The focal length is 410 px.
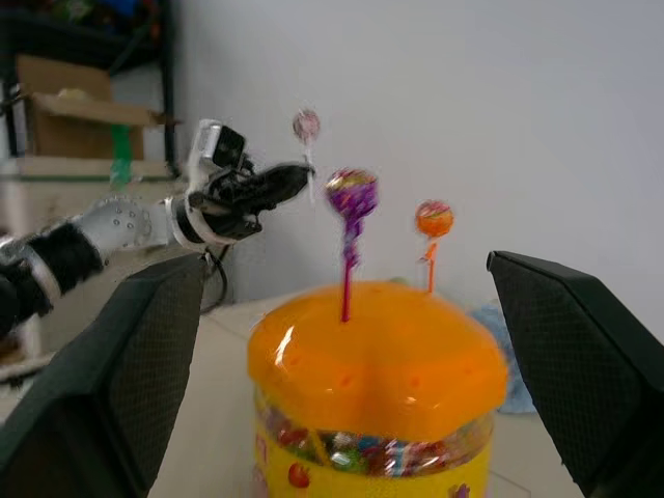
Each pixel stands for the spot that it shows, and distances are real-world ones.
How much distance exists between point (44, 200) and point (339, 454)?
3.384 ft

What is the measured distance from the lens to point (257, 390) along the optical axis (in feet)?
0.759

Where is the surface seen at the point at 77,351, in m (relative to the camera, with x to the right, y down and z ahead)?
(-0.037, 0.016, 0.061)

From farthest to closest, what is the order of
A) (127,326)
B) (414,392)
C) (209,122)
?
(209,122) → (414,392) → (127,326)

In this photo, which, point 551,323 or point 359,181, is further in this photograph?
point 359,181

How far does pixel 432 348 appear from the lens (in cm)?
19.2

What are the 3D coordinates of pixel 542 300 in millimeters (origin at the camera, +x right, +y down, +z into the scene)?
(42, 10, 78)

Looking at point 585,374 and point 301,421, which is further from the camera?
point 301,421

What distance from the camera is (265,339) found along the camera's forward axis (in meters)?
0.230

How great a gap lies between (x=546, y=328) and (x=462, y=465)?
14.7 centimetres

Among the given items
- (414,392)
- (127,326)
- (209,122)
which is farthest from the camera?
(209,122)

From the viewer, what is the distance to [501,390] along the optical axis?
0.660ft

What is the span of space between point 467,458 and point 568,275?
0.507 ft

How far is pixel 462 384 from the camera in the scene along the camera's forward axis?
0.181 m

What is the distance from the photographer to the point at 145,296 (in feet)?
0.231

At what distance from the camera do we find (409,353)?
18.8 cm

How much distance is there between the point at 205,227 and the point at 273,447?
0.243 m

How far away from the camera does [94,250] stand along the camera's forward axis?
14.68 inches

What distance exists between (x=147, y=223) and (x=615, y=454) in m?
0.422

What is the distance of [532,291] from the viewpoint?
0.082 metres

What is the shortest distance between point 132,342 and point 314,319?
167mm

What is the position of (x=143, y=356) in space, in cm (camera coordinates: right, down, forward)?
(-3.0, 1.8, 6.6)
